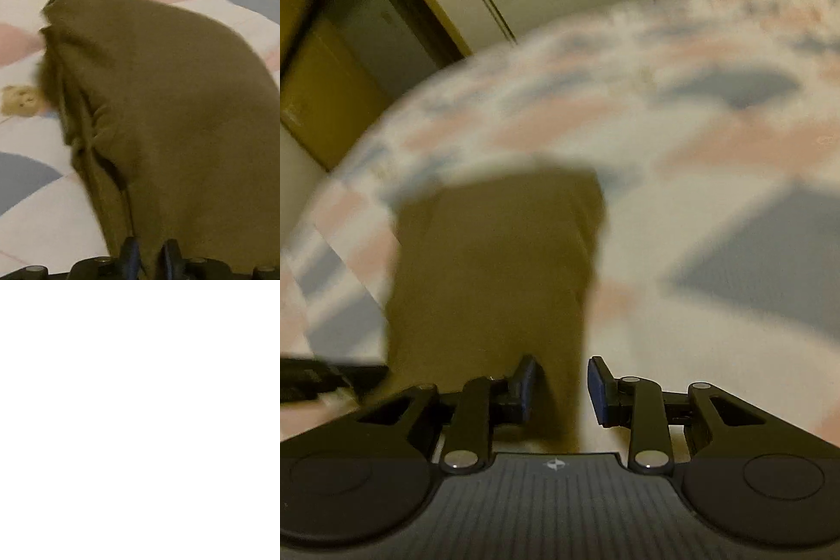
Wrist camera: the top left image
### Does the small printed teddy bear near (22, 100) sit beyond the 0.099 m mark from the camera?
yep

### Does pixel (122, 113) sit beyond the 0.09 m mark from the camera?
yep

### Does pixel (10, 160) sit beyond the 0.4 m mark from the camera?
nope

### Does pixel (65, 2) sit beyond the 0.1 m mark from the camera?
yep

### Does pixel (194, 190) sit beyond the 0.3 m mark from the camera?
nope

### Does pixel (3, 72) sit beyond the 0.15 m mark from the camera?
yep

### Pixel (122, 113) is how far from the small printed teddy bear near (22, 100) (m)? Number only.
0.085

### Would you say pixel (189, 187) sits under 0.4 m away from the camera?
yep

